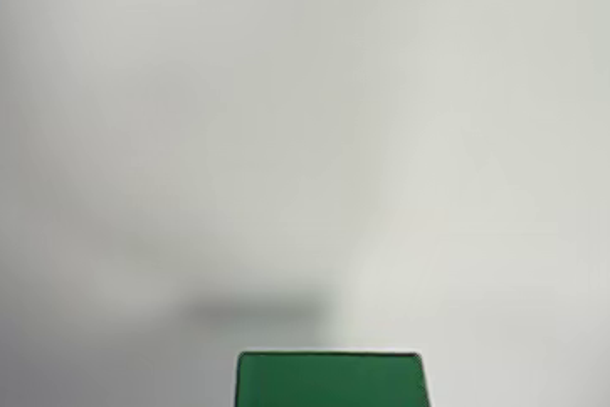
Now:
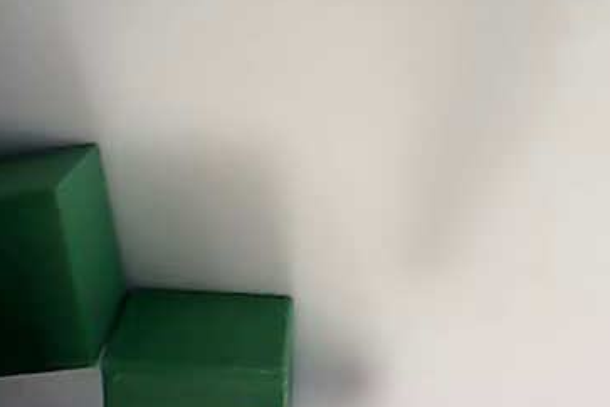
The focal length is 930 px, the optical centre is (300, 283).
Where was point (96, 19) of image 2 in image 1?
out of view
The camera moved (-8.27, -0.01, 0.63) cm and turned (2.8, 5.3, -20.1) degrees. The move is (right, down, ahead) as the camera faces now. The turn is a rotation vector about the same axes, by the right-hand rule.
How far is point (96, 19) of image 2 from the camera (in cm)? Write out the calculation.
Same point in image 1: out of view, so can't triangulate
Estimated depth ≈ 10.0 cm
